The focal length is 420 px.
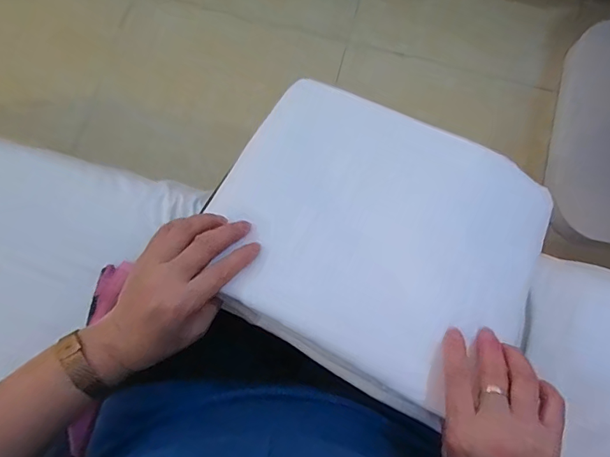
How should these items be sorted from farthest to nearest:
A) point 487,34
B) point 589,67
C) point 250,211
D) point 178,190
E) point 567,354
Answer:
point 487,34
point 589,67
point 178,190
point 567,354
point 250,211

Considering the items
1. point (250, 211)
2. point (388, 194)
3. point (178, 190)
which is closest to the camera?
point (250, 211)

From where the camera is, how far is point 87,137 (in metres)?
1.142

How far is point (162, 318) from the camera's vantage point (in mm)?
329

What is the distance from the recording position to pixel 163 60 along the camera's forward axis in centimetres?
120.5

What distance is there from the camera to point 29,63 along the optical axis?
50.26 inches

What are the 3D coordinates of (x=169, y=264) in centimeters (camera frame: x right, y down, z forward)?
(-10.7, 2.9, 34.0)

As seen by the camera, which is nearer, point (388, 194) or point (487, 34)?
point (388, 194)

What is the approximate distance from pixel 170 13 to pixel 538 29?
40.11 inches

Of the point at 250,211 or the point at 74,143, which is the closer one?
the point at 250,211

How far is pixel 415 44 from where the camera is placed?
118.6 cm

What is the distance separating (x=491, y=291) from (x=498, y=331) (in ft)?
0.126

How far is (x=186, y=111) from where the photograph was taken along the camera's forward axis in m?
1.219

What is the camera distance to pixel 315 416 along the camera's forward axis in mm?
350

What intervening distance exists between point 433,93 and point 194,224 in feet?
3.299

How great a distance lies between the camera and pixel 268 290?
37.0cm

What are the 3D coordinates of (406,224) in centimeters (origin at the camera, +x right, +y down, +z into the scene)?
(10.4, -0.4, 43.0)

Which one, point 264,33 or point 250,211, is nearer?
point 250,211

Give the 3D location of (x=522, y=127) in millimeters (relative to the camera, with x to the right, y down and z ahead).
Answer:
(583, -270, 1110)

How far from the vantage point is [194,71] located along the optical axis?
121.7 centimetres

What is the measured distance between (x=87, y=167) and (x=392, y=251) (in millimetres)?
395

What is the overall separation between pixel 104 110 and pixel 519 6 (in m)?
1.187
